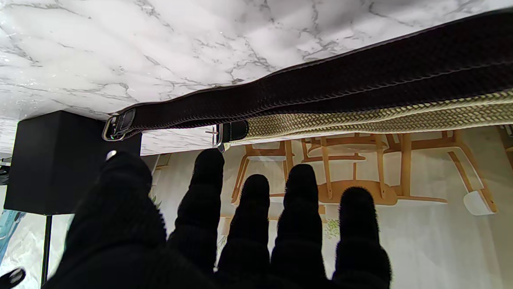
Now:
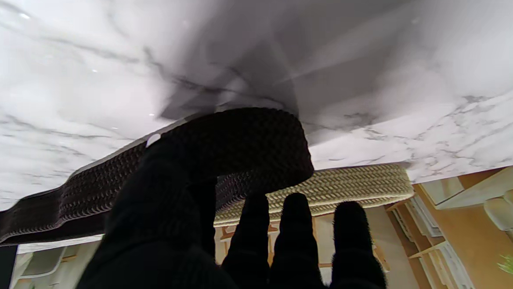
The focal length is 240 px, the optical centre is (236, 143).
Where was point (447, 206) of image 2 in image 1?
out of view
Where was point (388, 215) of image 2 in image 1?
[507, 156]
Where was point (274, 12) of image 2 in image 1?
out of view
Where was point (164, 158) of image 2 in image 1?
on the gripper
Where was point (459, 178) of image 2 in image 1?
out of view
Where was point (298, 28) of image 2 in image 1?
out of view
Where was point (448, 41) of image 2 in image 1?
out of view
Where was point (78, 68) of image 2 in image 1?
out of view
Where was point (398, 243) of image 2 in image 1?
out of view
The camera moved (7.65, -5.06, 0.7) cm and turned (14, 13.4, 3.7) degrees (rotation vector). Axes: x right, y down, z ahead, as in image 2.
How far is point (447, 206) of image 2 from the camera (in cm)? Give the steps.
In image 1: out of view, so can't triangulate
Depth ≈ 60.2 cm
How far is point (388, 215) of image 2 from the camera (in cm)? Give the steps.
In image 1: (507, 156)
Lens distortion: too large to triangulate
Depth ≈ 59.7 cm
